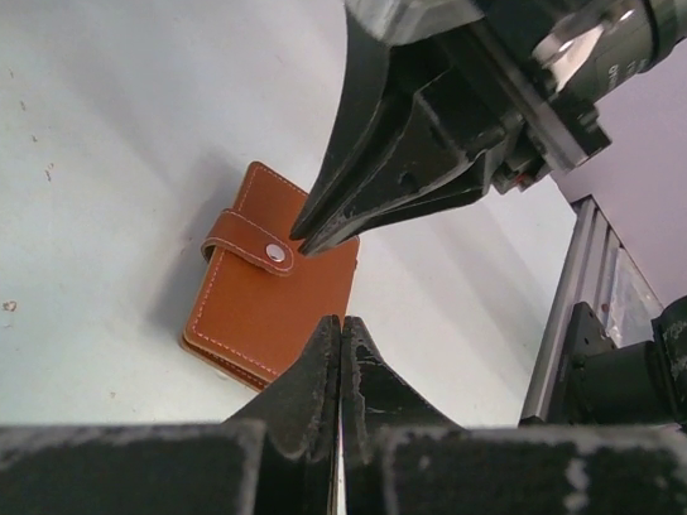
- I'm trying to figure out if pixel [206, 142] or pixel [6, 513] is closer to the camera. Which?
- pixel [6, 513]
- How far back from the lens is pixel [671, 111]?
- around 585 millimetres
- how far apart pixel [375, 275] and pixel [206, 142]
- around 124 millimetres
- Depth of pixel [272, 428] from the viewer?
- around 75 millimetres
